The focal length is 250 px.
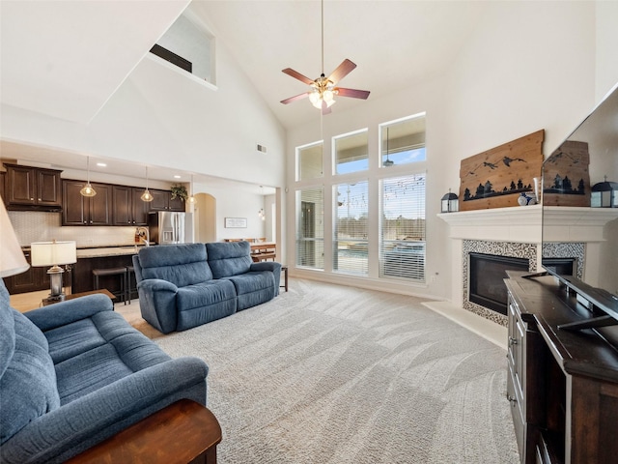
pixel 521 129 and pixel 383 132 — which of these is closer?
pixel 521 129

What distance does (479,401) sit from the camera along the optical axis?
5.96ft

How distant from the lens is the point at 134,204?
631 cm

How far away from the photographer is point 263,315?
3570mm

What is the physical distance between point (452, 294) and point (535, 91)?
292 centimetres

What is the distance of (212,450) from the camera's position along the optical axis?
2.95 ft

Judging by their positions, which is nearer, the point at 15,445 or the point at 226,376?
the point at 15,445

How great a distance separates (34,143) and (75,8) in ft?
7.86

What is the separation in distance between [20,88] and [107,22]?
1636 millimetres

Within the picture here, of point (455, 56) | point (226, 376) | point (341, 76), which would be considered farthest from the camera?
point (455, 56)

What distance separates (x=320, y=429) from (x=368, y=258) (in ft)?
13.0

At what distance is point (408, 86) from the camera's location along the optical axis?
4.71 meters

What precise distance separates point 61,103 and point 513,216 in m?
5.47

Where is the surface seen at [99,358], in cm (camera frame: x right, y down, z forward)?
(-130, 78, 156)

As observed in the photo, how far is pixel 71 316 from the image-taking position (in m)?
2.07

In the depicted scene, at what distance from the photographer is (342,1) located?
12.8 feet

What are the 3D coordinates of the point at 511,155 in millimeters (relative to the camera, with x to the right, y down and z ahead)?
(2557, -970, 3182)

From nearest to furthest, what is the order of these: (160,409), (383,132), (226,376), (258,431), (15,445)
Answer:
(15,445) < (160,409) < (258,431) < (226,376) < (383,132)

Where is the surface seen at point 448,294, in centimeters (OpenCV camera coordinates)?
(238, 106, 430)

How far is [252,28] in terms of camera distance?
15.8 feet

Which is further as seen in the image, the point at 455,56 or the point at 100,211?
the point at 100,211

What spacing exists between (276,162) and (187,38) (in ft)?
10.8

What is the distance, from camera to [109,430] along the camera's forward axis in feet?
3.00
